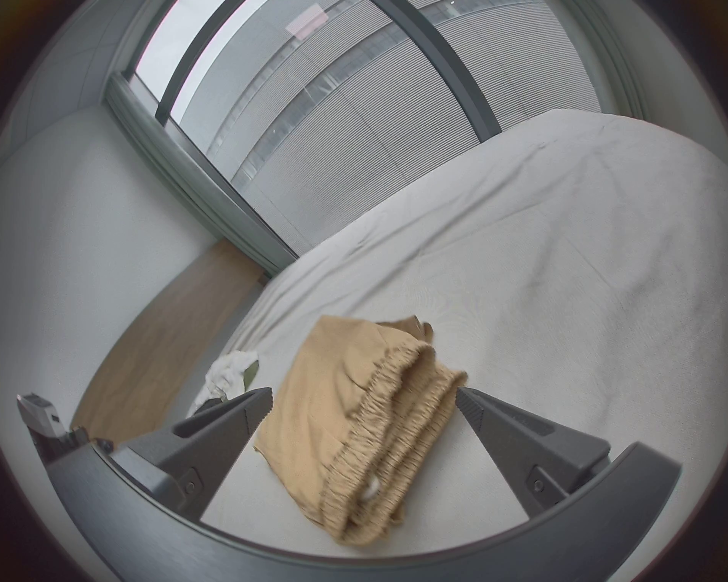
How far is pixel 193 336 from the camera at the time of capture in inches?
32.85

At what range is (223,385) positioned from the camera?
1.586 feet

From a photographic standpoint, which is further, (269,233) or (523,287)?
(269,233)

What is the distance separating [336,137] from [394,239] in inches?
32.08

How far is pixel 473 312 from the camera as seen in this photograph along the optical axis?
202mm

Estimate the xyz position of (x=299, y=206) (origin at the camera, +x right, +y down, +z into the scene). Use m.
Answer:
(-0.406, -0.528, 1.148)

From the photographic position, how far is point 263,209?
3.902 feet

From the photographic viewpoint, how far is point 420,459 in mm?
114

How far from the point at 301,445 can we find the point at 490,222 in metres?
0.391

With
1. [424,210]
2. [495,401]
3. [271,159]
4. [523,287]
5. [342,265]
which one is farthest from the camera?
[271,159]

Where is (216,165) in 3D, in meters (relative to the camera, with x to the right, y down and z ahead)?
(-1.011, -0.861, 1.013)

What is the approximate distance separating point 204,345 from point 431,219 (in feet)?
3.900

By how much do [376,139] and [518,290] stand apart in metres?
1.029

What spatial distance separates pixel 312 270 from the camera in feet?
2.554

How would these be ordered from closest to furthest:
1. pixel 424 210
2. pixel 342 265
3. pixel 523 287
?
pixel 523 287, pixel 424 210, pixel 342 265

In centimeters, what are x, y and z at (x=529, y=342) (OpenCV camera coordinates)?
(14.6, 4.5, 13.9)

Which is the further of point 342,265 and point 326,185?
point 326,185

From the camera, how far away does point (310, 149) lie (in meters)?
0.924

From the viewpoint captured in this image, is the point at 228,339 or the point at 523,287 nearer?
the point at 523,287

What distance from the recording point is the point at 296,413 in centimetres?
19.3

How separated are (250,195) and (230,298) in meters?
0.694

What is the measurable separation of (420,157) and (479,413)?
111.7cm

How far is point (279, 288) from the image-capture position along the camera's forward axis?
98.1cm
